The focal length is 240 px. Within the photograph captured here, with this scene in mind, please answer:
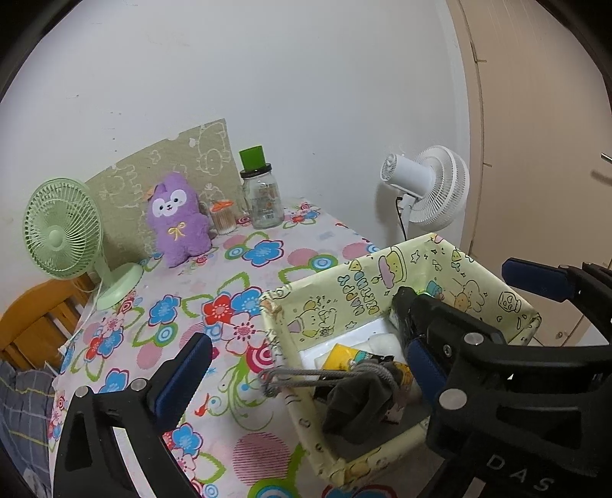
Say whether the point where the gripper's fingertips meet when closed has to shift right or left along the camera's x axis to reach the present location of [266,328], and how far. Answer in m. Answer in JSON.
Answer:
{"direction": "left", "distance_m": 0.030}

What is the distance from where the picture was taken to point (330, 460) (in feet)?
0.29

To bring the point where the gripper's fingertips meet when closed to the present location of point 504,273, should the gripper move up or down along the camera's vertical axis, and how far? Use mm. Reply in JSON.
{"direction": "up", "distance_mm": 31}

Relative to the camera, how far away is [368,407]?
0.11 m

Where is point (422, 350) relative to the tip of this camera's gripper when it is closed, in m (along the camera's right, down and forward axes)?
(0.049, 0.000, -0.042)

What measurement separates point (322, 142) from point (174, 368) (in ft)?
2.29

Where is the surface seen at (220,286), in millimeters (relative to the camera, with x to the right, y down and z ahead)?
(-154, 32, 389)

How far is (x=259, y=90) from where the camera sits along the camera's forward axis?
1.590 ft

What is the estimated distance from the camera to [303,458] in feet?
0.52

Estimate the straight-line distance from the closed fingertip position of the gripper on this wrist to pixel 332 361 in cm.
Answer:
6.3

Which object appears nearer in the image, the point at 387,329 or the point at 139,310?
the point at 387,329

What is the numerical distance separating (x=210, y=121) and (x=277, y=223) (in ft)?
1.08

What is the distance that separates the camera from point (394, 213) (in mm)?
879

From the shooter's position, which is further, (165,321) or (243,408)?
(165,321)

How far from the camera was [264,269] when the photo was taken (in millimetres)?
406

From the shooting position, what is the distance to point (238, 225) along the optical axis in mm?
596

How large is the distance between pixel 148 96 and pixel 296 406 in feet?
2.25

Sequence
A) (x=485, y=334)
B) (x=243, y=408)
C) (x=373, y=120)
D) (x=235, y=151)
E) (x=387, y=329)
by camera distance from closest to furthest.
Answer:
(x=485, y=334)
(x=243, y=408)
(x=387, y=329)
(x=235, y=151)
(x=373, y=120)

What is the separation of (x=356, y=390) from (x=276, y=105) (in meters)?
0.66

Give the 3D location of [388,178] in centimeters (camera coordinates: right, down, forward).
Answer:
(23.4, -26.1, 62.5)

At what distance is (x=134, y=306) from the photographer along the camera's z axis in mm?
384

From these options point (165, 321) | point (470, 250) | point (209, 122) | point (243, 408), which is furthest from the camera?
point (470, 250)

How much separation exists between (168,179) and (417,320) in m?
0.61

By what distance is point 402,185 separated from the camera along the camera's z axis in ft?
2.06

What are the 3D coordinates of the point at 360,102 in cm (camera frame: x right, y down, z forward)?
(16.3, -52.3, 60.3)

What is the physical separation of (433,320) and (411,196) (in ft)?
2.23

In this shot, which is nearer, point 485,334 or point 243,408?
point 485,334
